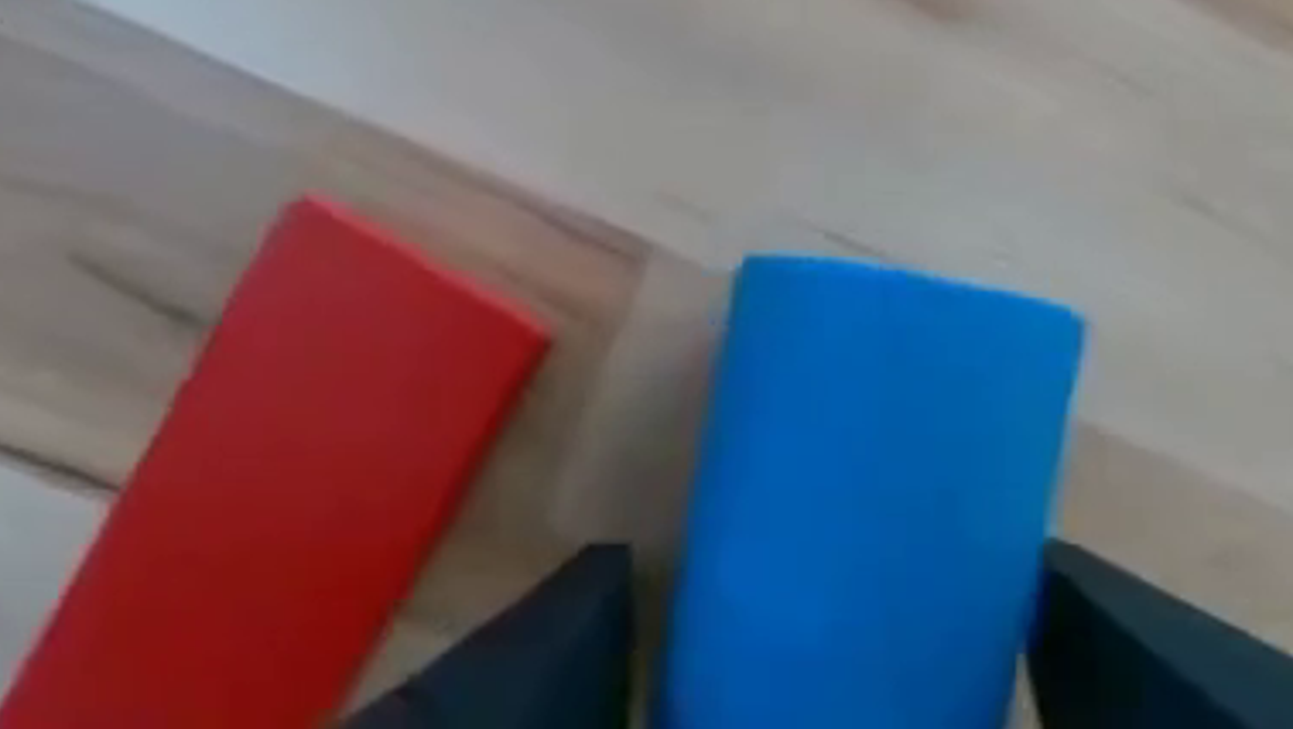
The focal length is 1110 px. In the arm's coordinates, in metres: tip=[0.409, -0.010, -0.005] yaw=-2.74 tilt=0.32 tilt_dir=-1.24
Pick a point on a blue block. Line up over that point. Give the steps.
Blue block: pixel (894, 378)
Going straight down, the gripper lands at: (837, 586)
Offset right in the image ≈ 0.001 m
Offset up in the image ≈ 0.021 m
Image right, in the arm's axes = (cos(yaw), sin(yaw)) = (cos(-2.74), sin(-2.74)) = (-0.920, -0.391)
Image up, in the arm's axes = (-sin(yaw), cos(yaw)) = (0.391, -0.920)
Move = offset right × image right + offset up × image up = 0.001 × (-0.920, -0.391) + 0.021 × (0.391, -0.920) = (0.007, -0.020) m
Goal = tip + move = (0.409, -0.010) + (0.007, -0.020) = (0.416, -0.030) m
Length of the move = √(0.007² + (-0.020)²) = 0.021 m
Lined up to begin with (within 0.02 m)? 0.021 ≥ 0.02, so no
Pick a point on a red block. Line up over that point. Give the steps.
Red block: pixel (347, 395)
Going straight down, the gripper lands at: (837, 586)
Offset right in the image ≈ -0.044 m
Offset up in the image ≈ 0.019 m
Image right, in the arm's axes = (cos(yaw), sin(yaw)) = (cos(-2.74), sin(-2.74)) = (-0.920, -0.391)
Image up, in the arm's axes = (-sin(yaw), cos(yaw)) = (0.391, -0.920)
Move = offset right × image right + offset up × image up = -0.044 × (-0.920, -0.391) + 0.019 × (0.391, -0.920) = (0.048, 0.000) m
Goal = tip + move = (0.409, -0.010) + (0.048, 0.000) = (0.457, -0.010) m
Length of the move = √(0.048² + 0.000²) = 0.048 m
Lined up to begin with (within 0.02 m)? 0.048 ≥ 0.02, so no
